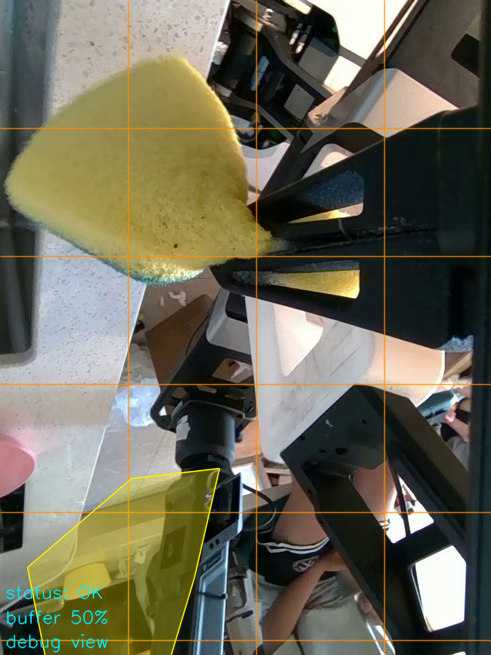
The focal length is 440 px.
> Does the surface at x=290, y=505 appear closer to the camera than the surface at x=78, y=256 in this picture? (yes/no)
No
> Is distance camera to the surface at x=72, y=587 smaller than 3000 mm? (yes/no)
Yes
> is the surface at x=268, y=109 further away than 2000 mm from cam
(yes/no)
No
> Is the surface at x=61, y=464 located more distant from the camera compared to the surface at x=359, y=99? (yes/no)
Yes
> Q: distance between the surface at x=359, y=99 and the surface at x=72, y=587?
1304 mm
